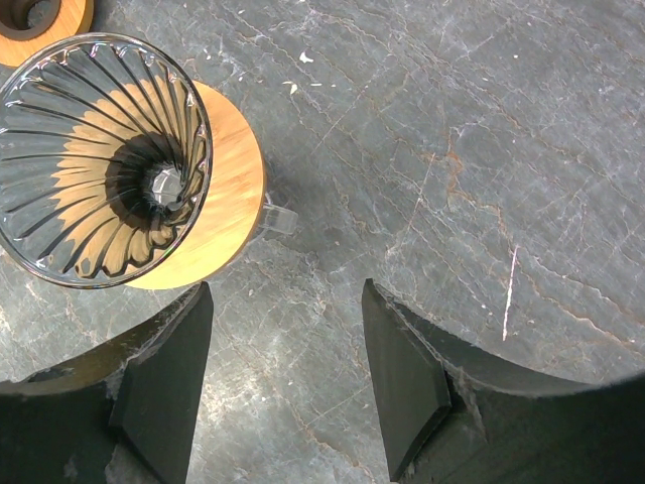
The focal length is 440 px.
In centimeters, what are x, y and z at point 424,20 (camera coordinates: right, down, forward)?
(7.6, -16.6, 33.2)

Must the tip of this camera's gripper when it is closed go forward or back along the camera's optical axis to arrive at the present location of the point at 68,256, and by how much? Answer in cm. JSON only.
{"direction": "forward", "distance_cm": 3.9}

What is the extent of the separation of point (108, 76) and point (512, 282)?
0.289 m

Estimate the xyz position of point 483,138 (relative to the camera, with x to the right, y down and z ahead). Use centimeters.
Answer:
(11.7, -7.6, 32.8)

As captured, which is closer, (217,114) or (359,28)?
(217,114)

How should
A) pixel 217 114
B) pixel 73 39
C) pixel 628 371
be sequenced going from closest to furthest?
1. pixel 73 39
2. pixel 217 114
3. pixel 628 371

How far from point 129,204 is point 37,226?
0.057 meters

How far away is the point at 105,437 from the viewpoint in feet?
0.204

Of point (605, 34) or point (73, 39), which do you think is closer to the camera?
point (73, 39)

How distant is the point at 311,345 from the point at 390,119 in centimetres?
17.8

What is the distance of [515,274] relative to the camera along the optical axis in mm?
324

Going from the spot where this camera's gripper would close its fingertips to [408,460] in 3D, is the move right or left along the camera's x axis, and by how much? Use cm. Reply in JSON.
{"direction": "right", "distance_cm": 3.1}

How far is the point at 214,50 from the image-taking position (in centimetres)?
33.5

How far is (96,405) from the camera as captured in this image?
2.33 inches

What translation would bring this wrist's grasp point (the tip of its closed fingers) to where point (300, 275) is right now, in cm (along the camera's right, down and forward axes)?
(-0.4, 0.8, 17.8)

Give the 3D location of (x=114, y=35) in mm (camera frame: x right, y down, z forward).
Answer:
(-89, -88, 179)

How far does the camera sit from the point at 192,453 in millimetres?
324

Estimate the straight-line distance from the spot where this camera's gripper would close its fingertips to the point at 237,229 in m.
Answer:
0.094

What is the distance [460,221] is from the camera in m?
0.326

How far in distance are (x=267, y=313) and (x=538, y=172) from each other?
0.732ft

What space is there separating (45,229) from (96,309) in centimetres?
15.7

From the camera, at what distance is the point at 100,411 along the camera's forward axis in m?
0.061

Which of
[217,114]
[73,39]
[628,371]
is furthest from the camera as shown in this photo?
[628,371]

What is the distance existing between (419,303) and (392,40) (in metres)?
0.197

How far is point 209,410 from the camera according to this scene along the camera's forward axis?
325mm

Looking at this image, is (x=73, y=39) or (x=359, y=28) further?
(x=359, y=28)

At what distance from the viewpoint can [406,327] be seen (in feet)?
0.338
